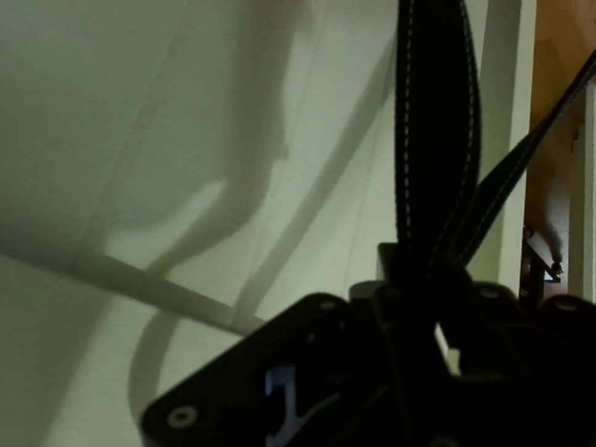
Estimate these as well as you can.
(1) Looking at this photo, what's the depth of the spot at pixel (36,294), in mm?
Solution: 154 mm.
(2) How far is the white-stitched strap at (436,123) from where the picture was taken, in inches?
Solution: Maybe 5.7 in.
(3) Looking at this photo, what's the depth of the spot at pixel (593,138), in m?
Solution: That's 1.357 m.
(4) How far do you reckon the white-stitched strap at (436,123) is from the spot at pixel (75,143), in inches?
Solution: Somewhere around 5.4 in.
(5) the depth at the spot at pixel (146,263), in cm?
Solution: The camera is 20.4 cm from the spot at pixel (146,263).
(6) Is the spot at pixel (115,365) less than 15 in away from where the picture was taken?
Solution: yes
